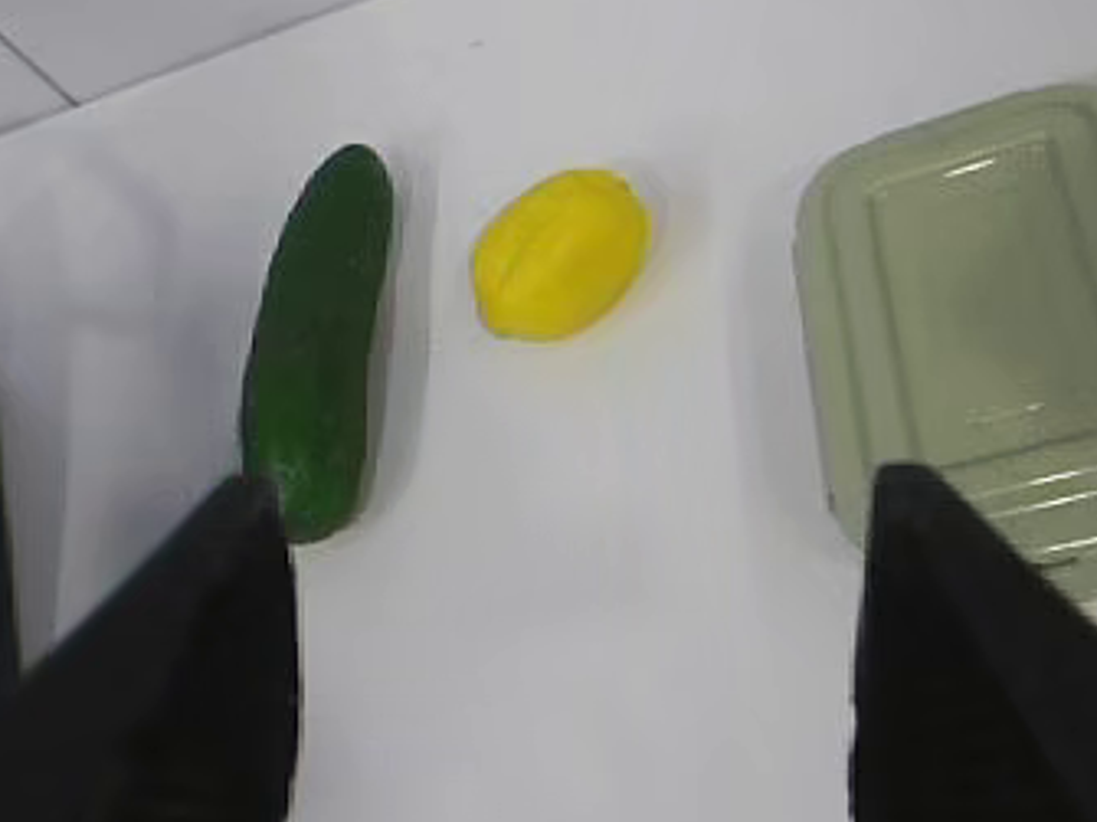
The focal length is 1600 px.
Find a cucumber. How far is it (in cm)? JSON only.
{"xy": [319, 338], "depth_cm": 54.8}
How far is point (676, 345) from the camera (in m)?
0.521
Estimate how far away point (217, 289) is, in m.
0.641
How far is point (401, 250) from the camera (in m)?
0.605
